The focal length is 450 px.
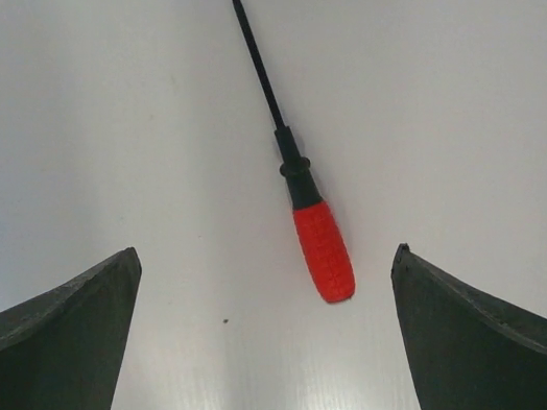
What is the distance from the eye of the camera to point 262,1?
8.63 inches

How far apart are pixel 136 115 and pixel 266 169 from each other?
0.073 meters

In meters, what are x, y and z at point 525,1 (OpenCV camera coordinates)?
(0.129, -0.104, 0.229)

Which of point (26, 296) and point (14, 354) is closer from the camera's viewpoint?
point (14, 354)

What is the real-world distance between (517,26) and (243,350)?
0.233m

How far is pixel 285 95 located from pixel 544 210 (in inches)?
6.50

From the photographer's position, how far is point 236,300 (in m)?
0.261

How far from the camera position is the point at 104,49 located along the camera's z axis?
0.219 meters

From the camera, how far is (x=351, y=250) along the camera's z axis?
0.258m

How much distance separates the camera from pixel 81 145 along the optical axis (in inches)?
9.09

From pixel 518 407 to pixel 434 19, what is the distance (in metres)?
0.203

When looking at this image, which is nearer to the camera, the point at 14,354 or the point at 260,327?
the point at 14,354

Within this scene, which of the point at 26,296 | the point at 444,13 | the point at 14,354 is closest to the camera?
the point at 14,354

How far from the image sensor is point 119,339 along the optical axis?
128 millimetres

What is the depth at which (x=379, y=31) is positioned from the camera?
227 millimetres

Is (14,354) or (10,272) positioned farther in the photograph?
(10,272)

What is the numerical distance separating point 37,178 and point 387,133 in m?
0.187

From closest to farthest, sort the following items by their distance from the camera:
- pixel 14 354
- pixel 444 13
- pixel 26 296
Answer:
pixel 14 354, pixel 444 13, pixel 26 296

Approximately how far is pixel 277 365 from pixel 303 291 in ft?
0.170

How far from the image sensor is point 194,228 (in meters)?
0.247

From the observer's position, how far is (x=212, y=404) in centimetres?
27.9

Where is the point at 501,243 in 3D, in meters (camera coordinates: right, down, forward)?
(0.134, 0.023, 0.265)

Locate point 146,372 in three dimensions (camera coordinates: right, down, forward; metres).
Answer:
(-0.077, 0.101, 0.270)
